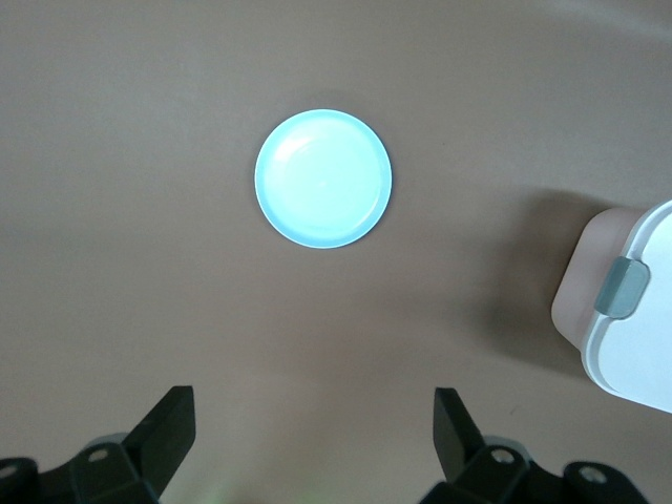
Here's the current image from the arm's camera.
Along the camera's viewing axis, the blue plate at (322, 175) is twenty-two inches out.
For the blue plate at (322, 175), the width is seven inches.
